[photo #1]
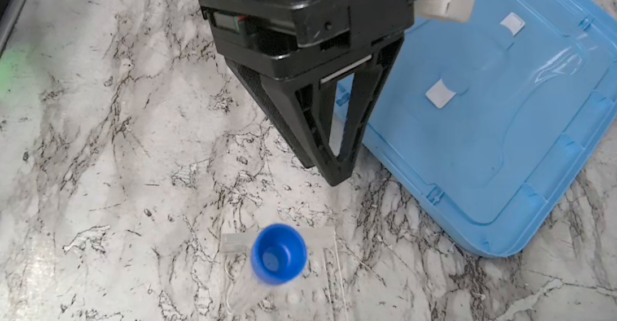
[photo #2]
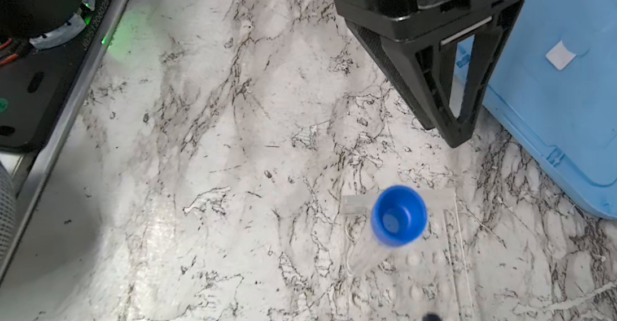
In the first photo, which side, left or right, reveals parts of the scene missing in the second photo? right
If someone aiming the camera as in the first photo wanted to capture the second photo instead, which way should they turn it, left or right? left
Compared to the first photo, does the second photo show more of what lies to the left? yes
